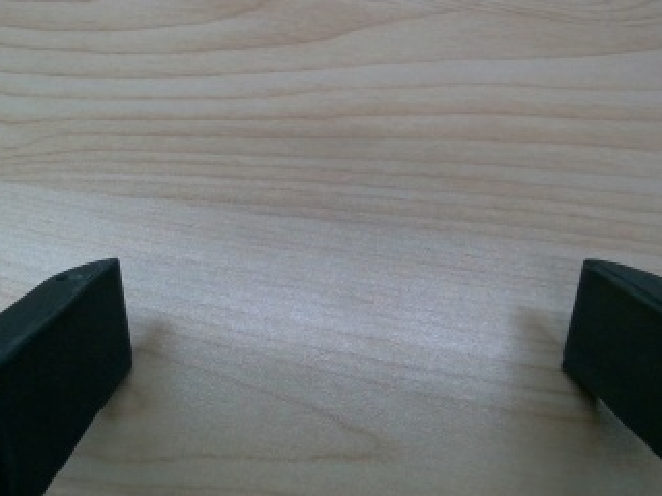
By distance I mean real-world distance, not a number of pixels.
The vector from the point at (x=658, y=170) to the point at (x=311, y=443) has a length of five inches.
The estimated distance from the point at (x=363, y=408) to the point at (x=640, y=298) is two inches.
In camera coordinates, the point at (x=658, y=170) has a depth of five inches.
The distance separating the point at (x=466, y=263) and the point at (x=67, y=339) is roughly three inches.
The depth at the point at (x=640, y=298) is three inches.
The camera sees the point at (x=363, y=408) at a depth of four inches.
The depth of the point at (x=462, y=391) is four inches.
